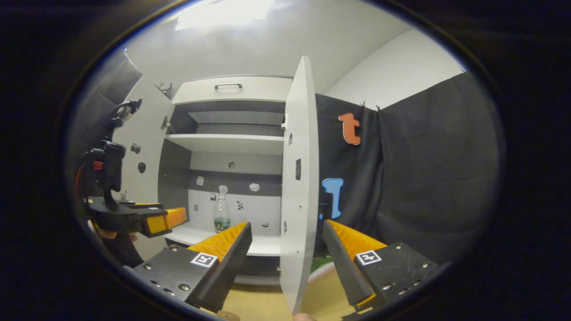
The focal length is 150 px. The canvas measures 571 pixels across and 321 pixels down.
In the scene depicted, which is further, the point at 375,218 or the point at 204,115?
the point at 375,218

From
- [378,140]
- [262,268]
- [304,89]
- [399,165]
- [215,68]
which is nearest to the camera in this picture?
[304,89]

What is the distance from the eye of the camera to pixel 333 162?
0.858 meters

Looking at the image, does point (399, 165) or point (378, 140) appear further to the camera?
point (378, 140)

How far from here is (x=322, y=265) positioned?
0.643 meters

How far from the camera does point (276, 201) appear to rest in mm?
697

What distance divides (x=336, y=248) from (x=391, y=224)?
40.02 inches

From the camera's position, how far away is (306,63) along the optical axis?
0.779 ft

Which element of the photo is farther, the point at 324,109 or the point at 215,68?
the point at 215,68

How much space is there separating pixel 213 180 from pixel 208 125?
0.325 m

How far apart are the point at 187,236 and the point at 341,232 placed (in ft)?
2.047

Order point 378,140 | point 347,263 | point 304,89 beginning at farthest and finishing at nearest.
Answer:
point 378,140
point 304,89
point 347,263

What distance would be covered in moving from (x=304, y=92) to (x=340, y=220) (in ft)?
3.044

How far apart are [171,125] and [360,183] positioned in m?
1.109

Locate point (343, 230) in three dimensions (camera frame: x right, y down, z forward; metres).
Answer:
(0.056, 0.074, 0.118)

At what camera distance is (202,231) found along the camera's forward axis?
544 mm

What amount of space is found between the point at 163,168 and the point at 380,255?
627 millimetres

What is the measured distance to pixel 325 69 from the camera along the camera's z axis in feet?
5.236

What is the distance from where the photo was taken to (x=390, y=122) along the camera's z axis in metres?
0.837

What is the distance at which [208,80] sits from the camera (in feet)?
1.394

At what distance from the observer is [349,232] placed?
0.110 m

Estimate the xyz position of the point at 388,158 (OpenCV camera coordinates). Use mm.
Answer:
(752, -49, 855)

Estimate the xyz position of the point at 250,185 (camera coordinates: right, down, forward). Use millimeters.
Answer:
(-175, 119, 678)
